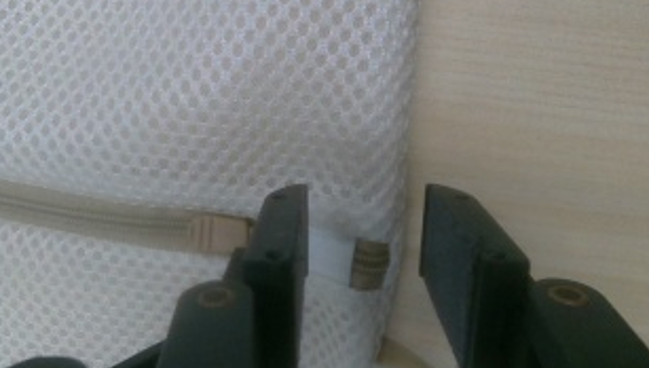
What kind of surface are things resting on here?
They are resting on a light surface with a wood-grain look.
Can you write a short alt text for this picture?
Close-up of dark gripper fingers at the edge of a zippered white mesh bag on a pale wood-look surface.
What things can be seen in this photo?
A white mesh bag with a zipper, a pale wood-look surface and the dark fingers of a gripper are in view.
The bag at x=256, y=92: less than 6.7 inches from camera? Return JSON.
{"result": true}
